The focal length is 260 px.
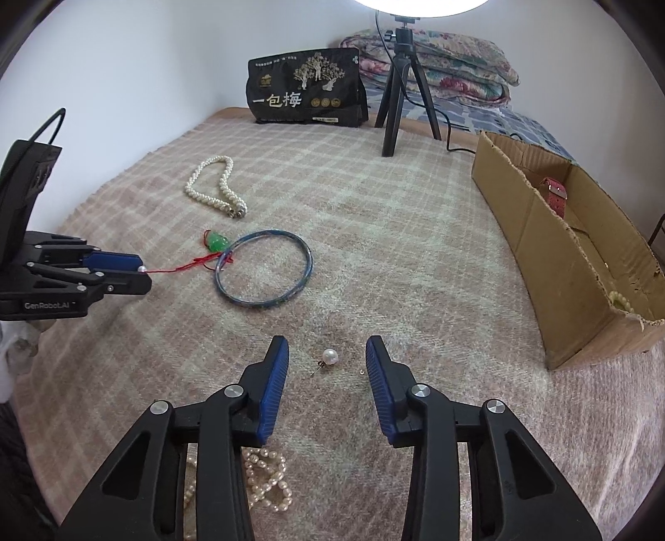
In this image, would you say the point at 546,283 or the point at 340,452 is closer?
the point at 340,452

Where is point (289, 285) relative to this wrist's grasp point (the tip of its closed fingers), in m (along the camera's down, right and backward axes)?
(-0.031, -0.025, -0.034)

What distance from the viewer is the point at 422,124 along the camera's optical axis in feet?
1.31

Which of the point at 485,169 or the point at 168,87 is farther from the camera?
the point at 168,87

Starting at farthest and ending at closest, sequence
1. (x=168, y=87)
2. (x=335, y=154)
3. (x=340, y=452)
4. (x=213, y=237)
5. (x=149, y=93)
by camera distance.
(x=168, y=87) → (x=149, y=93) → (x=335, y=154) → (x=213, y=237) → (x=340, y=452)

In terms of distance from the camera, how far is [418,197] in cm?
22.6

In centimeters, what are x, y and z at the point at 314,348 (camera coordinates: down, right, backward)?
(3.8, -0.7, -13.4)

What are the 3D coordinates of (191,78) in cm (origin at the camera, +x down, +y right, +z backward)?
(-47.6, -32.7, -41.0)

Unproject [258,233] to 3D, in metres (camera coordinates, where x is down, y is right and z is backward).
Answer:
(-0.034, -0.054, -0.196)

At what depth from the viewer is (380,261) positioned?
0.17 metres

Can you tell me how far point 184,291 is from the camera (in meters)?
0.16

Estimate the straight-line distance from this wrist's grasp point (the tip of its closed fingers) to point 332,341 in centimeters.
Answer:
0.7

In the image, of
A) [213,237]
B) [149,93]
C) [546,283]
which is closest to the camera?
[546,283]

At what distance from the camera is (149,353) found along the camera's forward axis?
0.13 m

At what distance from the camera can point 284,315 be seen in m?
0.15

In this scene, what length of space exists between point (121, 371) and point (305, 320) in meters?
0.14

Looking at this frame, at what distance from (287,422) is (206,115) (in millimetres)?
694

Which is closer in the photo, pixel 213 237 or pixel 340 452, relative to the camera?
pixel 340 452

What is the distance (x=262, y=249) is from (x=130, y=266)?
12.3 centimetres

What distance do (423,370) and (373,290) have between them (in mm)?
59

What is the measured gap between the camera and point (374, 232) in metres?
0.19

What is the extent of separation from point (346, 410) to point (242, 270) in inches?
4.55

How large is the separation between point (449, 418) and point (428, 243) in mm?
145

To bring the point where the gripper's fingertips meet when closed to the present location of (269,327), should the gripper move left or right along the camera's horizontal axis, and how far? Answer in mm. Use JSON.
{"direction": "left", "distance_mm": 34}

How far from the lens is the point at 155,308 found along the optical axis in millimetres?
155

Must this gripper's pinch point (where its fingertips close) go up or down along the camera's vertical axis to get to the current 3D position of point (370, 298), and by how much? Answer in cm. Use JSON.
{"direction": "up", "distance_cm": 2.3}

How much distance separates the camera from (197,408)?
0.07 m
